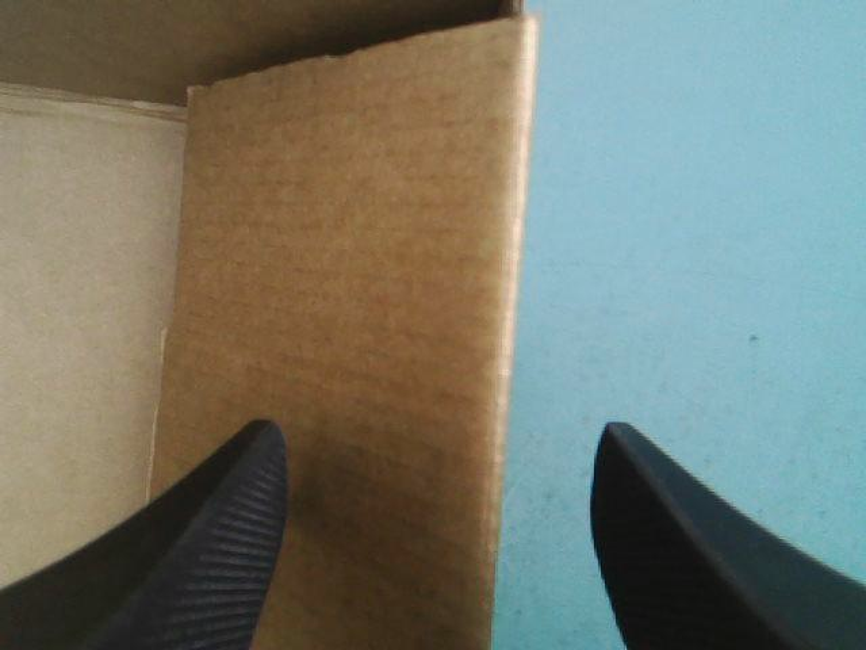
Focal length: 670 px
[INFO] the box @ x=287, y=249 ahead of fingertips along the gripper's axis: 2.7cm
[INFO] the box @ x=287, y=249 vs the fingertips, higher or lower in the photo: higher
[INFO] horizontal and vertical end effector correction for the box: left 3.1cm / up 3.4cm
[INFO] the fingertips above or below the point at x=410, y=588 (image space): above
